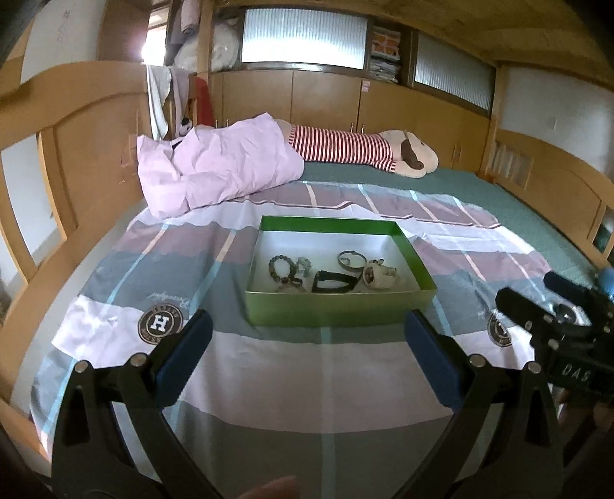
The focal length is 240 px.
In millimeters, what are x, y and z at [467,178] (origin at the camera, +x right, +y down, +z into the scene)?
(1003, -408, 1193)

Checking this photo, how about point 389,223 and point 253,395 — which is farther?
point 389,223

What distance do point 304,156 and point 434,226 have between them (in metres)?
0.67

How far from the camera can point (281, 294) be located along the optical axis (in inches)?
11.20

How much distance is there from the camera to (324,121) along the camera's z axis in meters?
1.19

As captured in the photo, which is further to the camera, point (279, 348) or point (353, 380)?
point (279, 348)

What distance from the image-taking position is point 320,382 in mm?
255

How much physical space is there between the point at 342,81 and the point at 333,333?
4.151 ft

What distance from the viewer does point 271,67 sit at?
103.9 centimetres

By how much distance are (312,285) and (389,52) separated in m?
1.65

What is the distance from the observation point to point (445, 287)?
406 mm

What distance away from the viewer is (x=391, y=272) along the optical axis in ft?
1.33

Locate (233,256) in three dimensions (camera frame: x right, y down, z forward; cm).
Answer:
(-14.4, 2.6, 44.5)

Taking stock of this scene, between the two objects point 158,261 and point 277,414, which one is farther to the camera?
point 158,261

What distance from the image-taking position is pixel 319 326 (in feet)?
1.08

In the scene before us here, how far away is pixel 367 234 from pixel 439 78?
1402 millimetres

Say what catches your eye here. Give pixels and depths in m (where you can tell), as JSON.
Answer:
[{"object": "shallow green box", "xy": [338, 309], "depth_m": 0.306}, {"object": "black band", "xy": [333, 282]}, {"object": "thin metal bangle", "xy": [350, 259]}, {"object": "pink quilt", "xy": [218, 168], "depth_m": 0.616}, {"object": "beaded bracelet", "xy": [281, 266]}, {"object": "long striped plush toy", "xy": [360, 150], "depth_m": 1.050}]

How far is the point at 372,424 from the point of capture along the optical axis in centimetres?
20.7
